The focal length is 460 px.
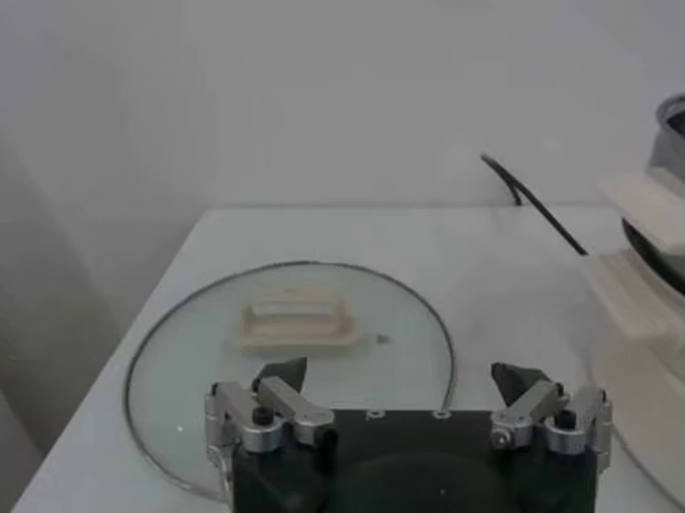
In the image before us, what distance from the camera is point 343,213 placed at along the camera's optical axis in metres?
0.63

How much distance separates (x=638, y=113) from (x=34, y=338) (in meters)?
0.97

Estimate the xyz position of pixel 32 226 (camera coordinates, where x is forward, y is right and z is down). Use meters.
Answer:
(0.667, -0.429, -0.042)

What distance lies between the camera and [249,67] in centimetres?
55.4

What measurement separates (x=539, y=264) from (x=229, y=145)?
1.358 ft

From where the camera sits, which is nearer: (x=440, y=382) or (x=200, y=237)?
(x=440, y=382)

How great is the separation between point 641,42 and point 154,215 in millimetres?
666

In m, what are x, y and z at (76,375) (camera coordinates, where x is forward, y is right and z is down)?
(0.827, -0.461, 0.207)

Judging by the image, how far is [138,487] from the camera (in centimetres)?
31.7

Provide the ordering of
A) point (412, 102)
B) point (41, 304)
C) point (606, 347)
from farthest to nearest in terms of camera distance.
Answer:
point (41, 304)
point (412, 102)
point (606, 347)

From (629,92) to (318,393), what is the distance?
53.5 centimetres

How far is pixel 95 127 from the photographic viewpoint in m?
0.59

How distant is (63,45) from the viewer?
54.4 centimetres

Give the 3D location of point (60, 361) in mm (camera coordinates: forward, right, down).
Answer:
(806, -474, 178)

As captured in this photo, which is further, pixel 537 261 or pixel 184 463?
pixel 537 261

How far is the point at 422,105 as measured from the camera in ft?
1.88

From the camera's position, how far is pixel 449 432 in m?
0.15

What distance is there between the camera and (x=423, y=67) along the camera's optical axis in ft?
1.80

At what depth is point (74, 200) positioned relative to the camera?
0.65m

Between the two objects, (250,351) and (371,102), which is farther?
(371,102)

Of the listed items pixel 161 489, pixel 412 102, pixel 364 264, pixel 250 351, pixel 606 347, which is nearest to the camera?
pixel 161 489

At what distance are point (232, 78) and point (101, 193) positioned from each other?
0.802 ft

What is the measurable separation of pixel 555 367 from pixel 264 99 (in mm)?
446
